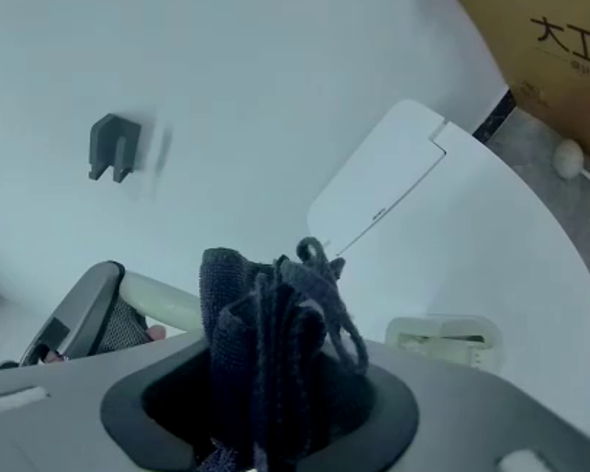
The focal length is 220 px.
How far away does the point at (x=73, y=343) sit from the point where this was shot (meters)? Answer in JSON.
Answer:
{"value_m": 0.088}
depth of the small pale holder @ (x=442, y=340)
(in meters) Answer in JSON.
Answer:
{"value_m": 0.208}
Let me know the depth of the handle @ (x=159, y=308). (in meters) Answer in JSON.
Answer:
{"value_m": 0.127}
